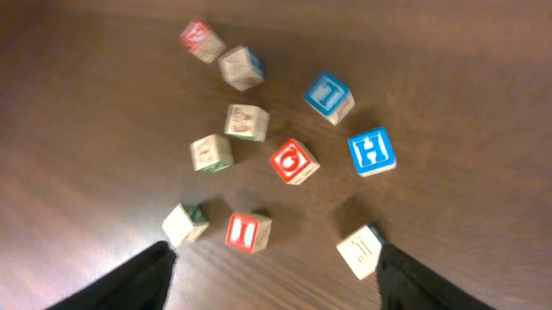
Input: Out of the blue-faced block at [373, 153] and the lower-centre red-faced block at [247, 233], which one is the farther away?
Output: lower-centre red-faced block
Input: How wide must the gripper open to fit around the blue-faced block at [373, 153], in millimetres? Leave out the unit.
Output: 29
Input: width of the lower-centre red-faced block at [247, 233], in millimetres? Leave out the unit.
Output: 39
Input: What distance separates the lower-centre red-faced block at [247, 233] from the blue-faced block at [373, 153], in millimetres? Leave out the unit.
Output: 128
